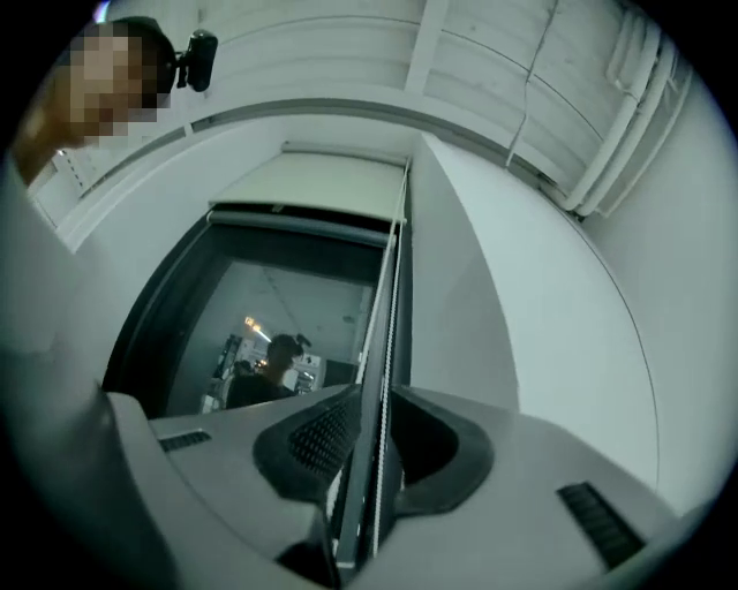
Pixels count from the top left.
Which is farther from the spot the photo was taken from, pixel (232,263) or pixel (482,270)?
Pixel (232,263)
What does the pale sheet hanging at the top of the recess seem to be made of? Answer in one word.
Fabric
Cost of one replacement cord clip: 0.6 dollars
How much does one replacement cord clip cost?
One replacement cord clip costs 0.6 dollars.
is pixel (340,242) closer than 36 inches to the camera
Yes
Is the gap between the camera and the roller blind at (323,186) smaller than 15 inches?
No
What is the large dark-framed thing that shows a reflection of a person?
It is a window with dark glass.
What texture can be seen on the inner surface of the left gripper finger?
It has a grid of small raised bumps or dimples.
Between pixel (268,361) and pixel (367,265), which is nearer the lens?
Pixel (268,361)
